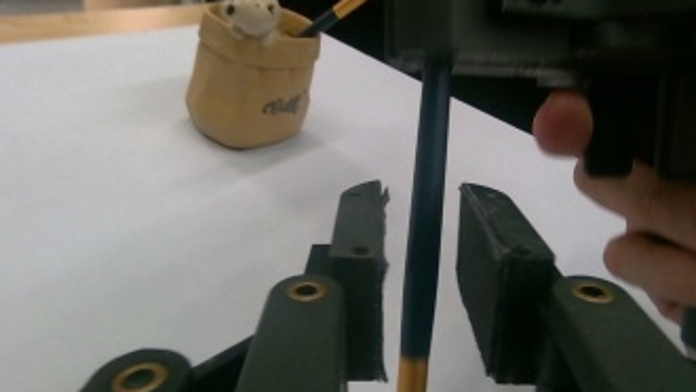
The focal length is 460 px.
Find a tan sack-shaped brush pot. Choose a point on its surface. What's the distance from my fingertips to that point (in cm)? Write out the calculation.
Where the fingertips would meet: pixel (416, 225), depth ≈ 11.2 cm
Tan sack-shaped brush pot: pixel (252, 74), depth ≈ 28.1 cm
Ahead = object depth − fingertip depth = 28.1 − 11.2 = 16.9 cm
Right of the fingertips ≈ -8.6 cm
Down from the fingertips ≈ -9.0 cm
Distance = √(ahead² + right² + down²) = √(16.9² + (-8.6)² + (-9.0)²) = 21.0 cm
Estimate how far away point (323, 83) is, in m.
0.435
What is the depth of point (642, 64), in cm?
11.2
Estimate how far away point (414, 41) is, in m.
0.097
